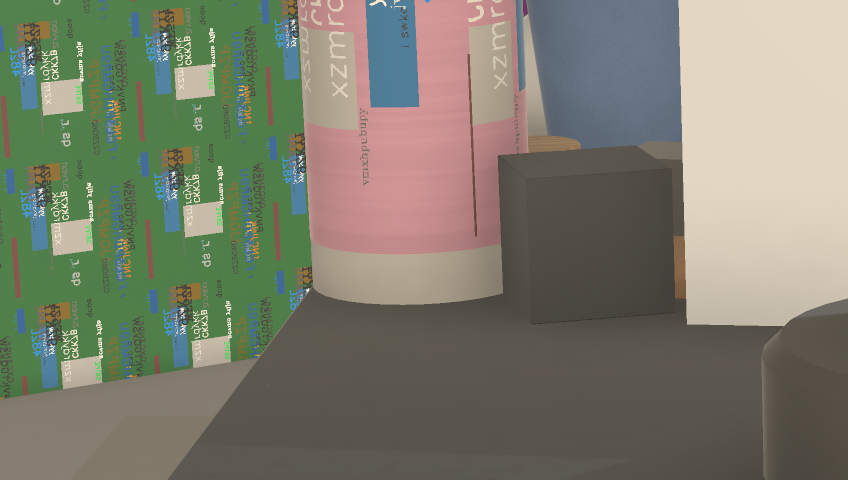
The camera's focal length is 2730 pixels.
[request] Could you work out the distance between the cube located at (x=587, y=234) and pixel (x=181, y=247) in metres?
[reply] Around 3.83 m.
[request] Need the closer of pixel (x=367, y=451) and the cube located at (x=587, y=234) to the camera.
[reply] The closer one is pixel (x=367, y=451).
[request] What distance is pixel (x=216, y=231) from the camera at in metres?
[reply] It's about 4.59 m away.
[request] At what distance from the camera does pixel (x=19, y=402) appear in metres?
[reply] Its depth is about 4.43 m.
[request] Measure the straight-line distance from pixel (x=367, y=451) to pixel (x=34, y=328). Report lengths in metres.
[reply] roughly 3.87 m
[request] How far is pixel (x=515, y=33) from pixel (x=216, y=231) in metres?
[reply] It comes to 3.81 m.
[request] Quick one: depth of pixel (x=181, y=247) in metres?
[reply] I'd say 4.56 m.
